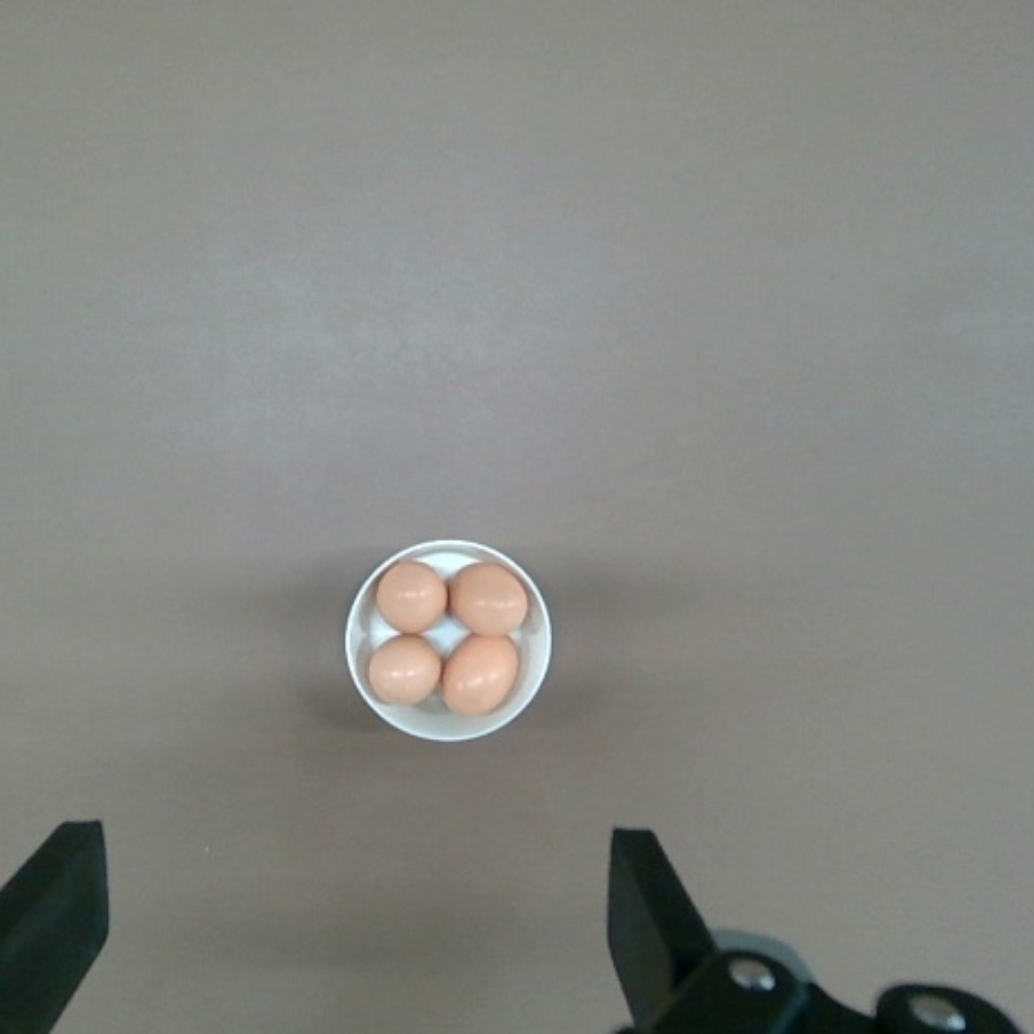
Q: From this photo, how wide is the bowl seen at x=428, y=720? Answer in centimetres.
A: 12.0 centimetres
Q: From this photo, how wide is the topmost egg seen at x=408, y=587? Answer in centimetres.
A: 3.9 centimetres
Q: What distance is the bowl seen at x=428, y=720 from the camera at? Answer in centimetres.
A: 51.1 centimetres
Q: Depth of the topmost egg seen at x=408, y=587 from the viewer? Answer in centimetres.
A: 49.0 centimetres
